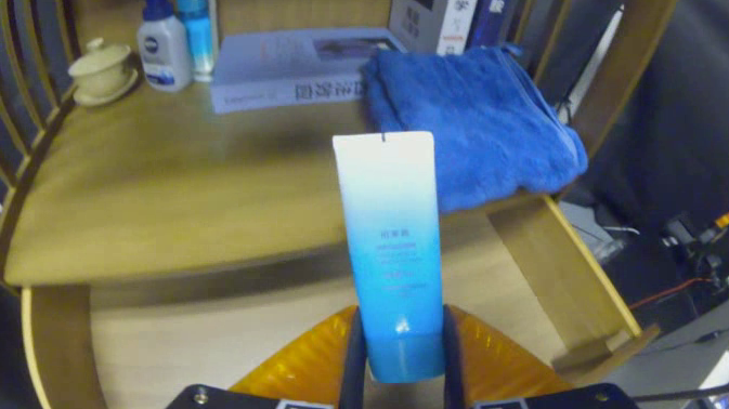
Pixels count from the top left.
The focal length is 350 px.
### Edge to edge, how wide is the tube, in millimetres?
The tube is roughly 33 mm across.

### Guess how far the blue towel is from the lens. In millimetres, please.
Seen from the camera, the blue towel lies at a depth of 295 mm.

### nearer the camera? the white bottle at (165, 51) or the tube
In this photo, of the white bottle at (165, 51) and the tube, the one closer to the camera is the tube.

